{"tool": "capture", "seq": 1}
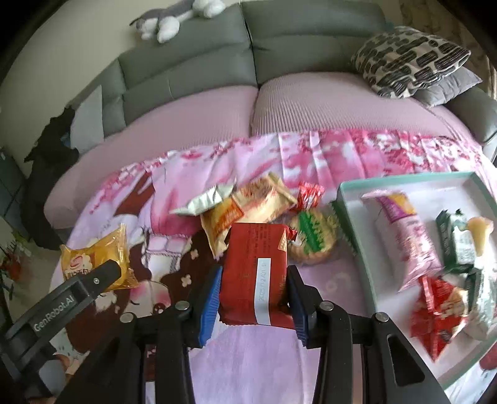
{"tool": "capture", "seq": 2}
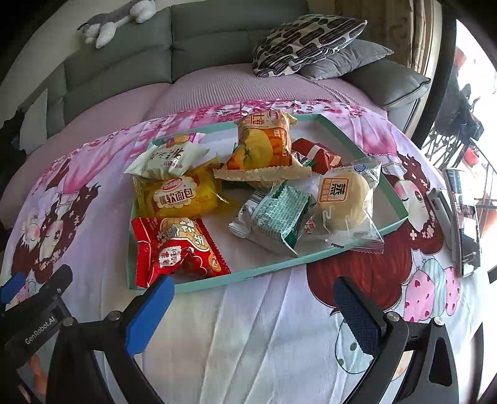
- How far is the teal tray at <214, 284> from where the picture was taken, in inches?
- Around 5.6 in.
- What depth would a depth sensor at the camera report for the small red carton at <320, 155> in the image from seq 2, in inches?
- 7.0 in.
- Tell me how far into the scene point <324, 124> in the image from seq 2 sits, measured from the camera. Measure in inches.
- Depth: 11.0 in.
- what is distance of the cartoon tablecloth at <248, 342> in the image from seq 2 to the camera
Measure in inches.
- 5.2 in or so.
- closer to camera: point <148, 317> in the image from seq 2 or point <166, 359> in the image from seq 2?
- Point <148, 317> in the image from seq 2 is closest.
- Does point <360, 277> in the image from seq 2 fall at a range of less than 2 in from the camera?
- no
